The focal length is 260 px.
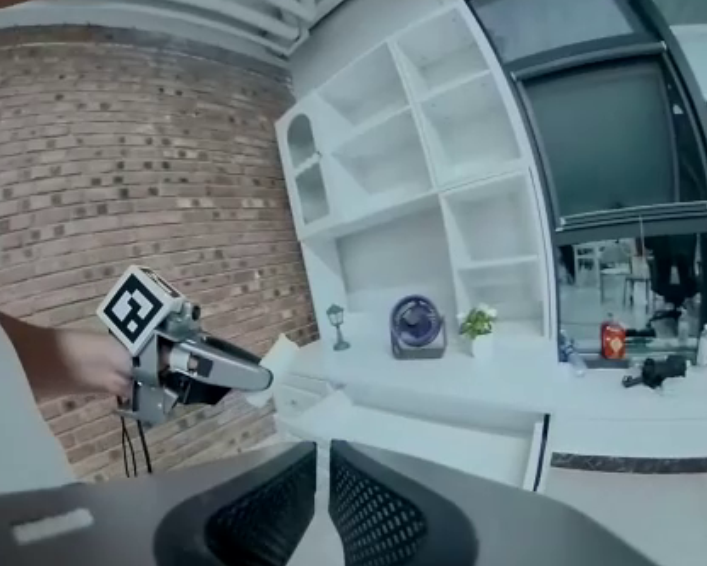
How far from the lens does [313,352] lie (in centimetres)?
105.9

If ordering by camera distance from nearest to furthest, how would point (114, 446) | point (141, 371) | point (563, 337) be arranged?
point (141, 371) → point (114, 446) → point (563, 337)

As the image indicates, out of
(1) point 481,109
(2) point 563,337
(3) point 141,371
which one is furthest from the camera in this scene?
(2) point 563,337

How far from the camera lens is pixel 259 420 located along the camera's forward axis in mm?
1054

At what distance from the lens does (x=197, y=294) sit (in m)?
0.946

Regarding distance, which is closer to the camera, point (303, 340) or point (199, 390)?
point (199, 390)

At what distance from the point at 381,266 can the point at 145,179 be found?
3.712ft

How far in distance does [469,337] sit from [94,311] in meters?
1.216

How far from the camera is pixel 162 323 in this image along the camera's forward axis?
0.214 metres

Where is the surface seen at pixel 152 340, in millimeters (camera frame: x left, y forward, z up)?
(190, 196, -50)

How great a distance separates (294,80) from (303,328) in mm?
1674

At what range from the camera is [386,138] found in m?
1.034

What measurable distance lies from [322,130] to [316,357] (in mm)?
979

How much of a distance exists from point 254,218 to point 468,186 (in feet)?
3.120

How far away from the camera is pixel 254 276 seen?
116.7 centimetres

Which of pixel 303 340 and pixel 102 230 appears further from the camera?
pixel 303 340

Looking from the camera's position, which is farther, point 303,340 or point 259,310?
point 303,340

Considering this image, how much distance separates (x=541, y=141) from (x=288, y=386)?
159.3cm

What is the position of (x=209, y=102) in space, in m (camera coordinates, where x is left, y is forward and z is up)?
(0.699, 1.079, 0.947)

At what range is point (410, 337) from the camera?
77.6cm

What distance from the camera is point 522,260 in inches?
28.02

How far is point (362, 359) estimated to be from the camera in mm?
869

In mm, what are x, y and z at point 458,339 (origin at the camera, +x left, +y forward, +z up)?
(-364, 850, -186)
